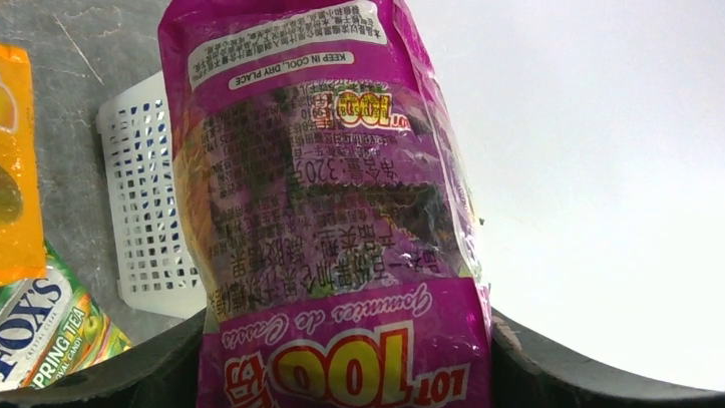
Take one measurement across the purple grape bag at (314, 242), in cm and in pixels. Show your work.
Physical size ≈ 6.4 cm
Edge pixels: (193, 254), (472, 227)
Size in the image = √((472 − 193)² + (254 − 227)²) = 280 px
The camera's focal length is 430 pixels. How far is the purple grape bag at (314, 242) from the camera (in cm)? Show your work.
Depth = focal length × physical size ÷ size in the image = 430 × 6.4 ÷ 280 = 9.8 cm
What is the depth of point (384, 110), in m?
0.10
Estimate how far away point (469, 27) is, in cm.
75.2
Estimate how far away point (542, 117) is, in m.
0.76
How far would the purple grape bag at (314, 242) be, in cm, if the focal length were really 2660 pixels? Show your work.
Depth = focal length × physical size ÷ size in the image = 2660 × 6.4 ÷ 280 = 60.8 cm
